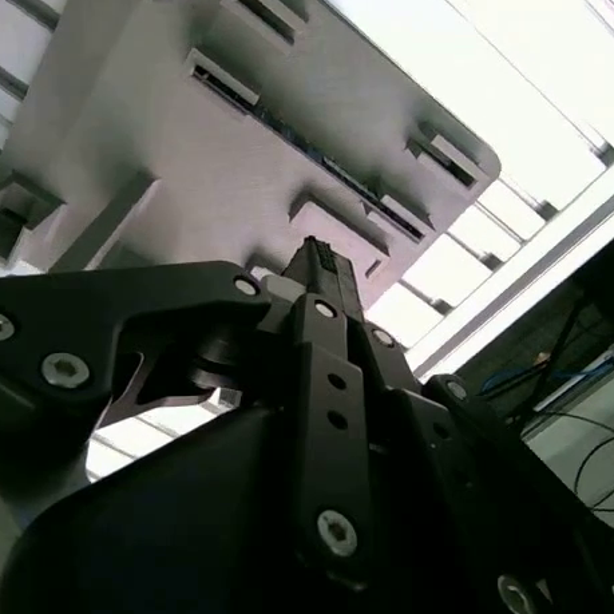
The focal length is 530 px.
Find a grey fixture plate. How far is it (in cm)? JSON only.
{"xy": [115, 109], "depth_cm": 26.4}
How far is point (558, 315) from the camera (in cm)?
127.1
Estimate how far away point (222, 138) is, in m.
0.269
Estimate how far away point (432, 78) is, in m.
0.256
